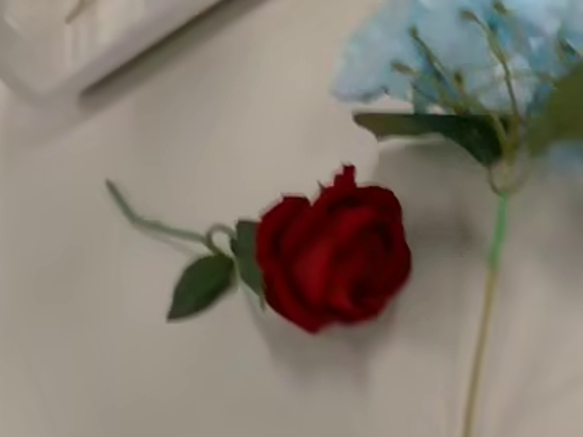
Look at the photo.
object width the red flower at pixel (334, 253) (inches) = 3
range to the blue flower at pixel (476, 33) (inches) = 12
